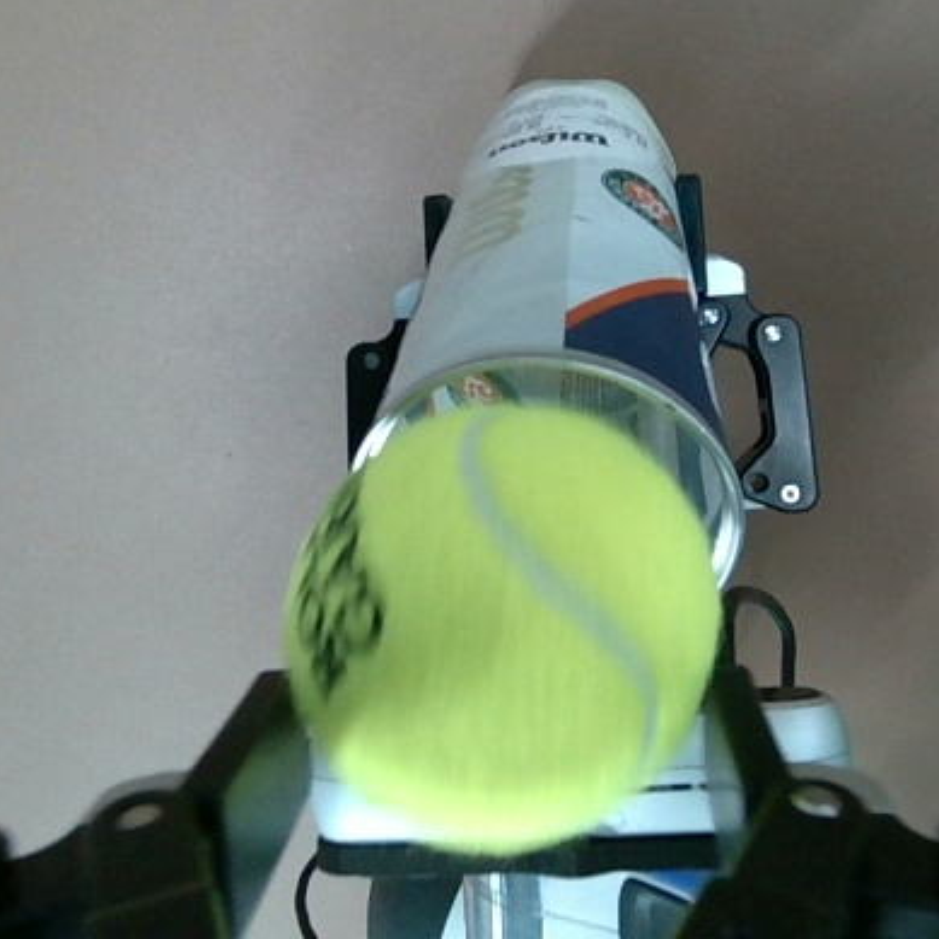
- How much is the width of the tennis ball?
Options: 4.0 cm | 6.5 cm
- 6.5 cm
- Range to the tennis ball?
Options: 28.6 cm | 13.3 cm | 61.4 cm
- 13.3 cm
